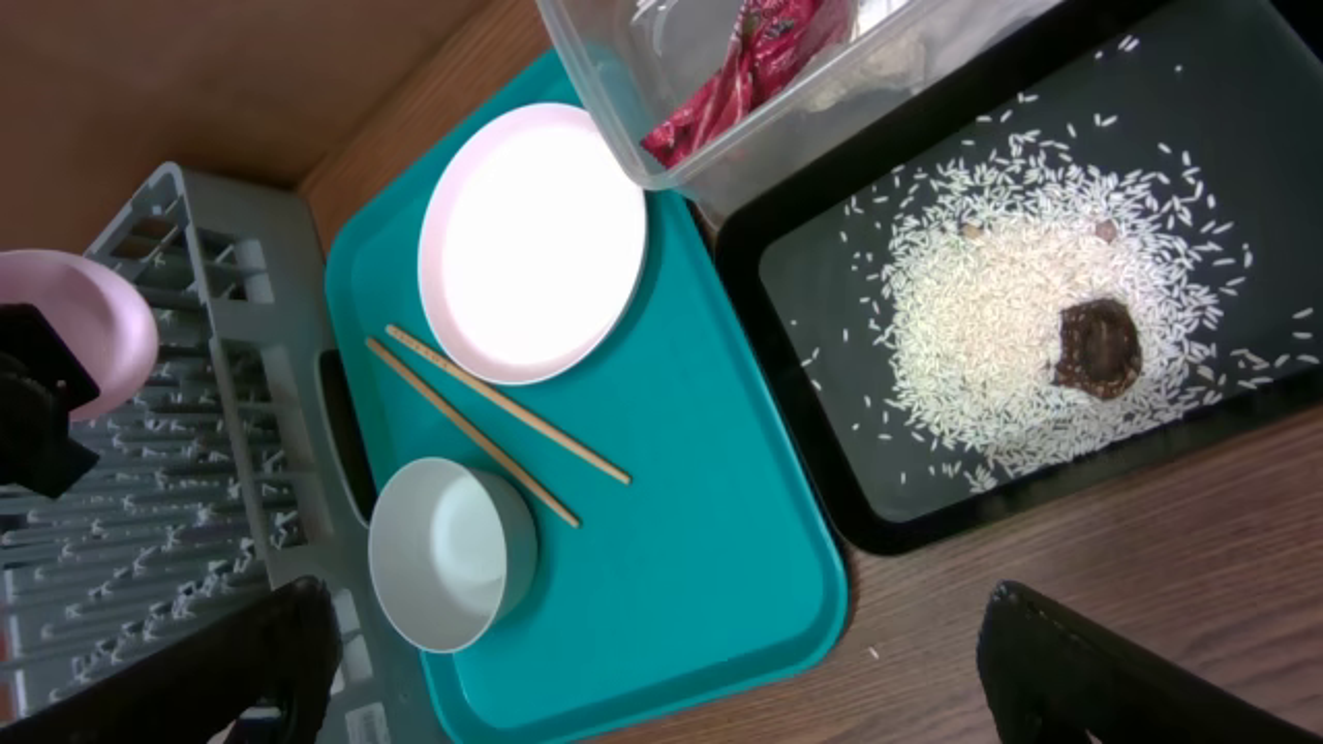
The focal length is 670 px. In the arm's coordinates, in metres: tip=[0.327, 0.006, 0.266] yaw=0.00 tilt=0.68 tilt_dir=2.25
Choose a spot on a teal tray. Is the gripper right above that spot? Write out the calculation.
Teal tray: at (703, 497)
Going straight down, the gripper lands at: (904, 480)
Error right in the image ~ -0.110 m
Error up in the image ~ -0.015 m
Image right, in the arm's axes = (cos(yaw), sin(yaw)) = (cos(0.00), sin(0.00)) = (1.000, 0.000)
Image up, in the arm's axes = (-sin(yaw), cos(yaw)) = (0.000, 1.000)
Move = error right * image right + error up * image up = -0.110 * (1.000, 0.000) + (-0.015) * (0.000, 1.000) = (-0.110, -0.015) m
Goal = tip + move = (0.327, 0.006) + (-0.110, -0.015) = (0.217, -0.009) m
Distance to move = sqrt((-0.110)**2 + (-0.015)**2) = 0.111 m
Lined up (within 0.02 m)? 0.111 >= 0.02, so no
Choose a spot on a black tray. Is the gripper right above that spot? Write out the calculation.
Black tray: at (823, 404)
Going straight down, the gripper lands at: (904, 480)
Error right in the image ~ -0.040 m
Error up in the image ~ 0.038 m
Image right, in the arm's axes = (cos(yaw), sin(yaw)) = (cos(0.00), sin(0.00)) = (1.000, 0.000)
Image up, in the arm's axes = (-sin(yaw), cos(yaw)) = (0.000, 1.000)
Move = error right * image right + error up * image up = -0.040 * (1.000, 0.000) + 0.038 * (0.000, 1.000) = (-0.040, 0.038) m
Goal = tip + move = (0.327, 0.006) + (-0.040, 0.038) = (0.287, 0.044) m
Distance to move = sqrt((-0.040)**2 + 0.038**2) = 0.055 m
Lined up (within 0.02 m)? 0.055 >= 0.02, so no
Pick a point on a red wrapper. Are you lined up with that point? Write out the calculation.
Red wrapper: at (714, 94)
Going straight down, the gripper lands at: (904, 480)
Error right in the image ~ -0.072 m
Error up in the image ~ 0.183 m
Image right, in the arm's axes = (cos(yaw), sin(yaw)) = (cos(0.00), sin(0.00)) = (1.000, 0.000)
Image up, in the arm's axes = (-sin(yaw), cos(yaw)) = (0.000, 1.000)
Move = error right * image right + error up * image up = -0.072 * (1.000, 0.000) + 0.183 * (0.000, 1.000) = (-0.072, 0.183) m
Goal = tip + move = (0.327, 0.006) + (-0.072, 0.183) = (0.255, 0.189) m
Distance to move = sqrt((-0.072)**2 + 0.183**2) = 0.197 m
Lined up (within 0.02 m)? 0.197 >= 0.02, so no
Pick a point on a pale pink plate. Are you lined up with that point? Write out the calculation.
Pale pink plate: at (534, 246)
Going straight down, the gripper lands at: (904, 480)
Error right in the image ~ -0.233 m
Error up in the image ~ 0.146 m
Image right, in the arm's axes = (cos(yaw), sin(yaw)) = (cos(0.00), sin(0.00)) = (1.000, 0.000)
Image up, in the arm's axes = (-sin(yaw), cos(yaw)) = (0.000, 1.000)
Move = error right * image right + error up * image up = -0.233 * (1.000, 0.000) + 0.146 * (0.000, 1.000) = (-0.233, 0.146) m
Goal = tip + move = (0.327, 0.006) + (-0.233, 0.146) = (0.094, 0.152) m
Distance to move = sqrt((-0.233)**2 + 0.146**2) = 0.275 m
Lined up (within 0.02 m)? 0.275 >= 0.02, so no
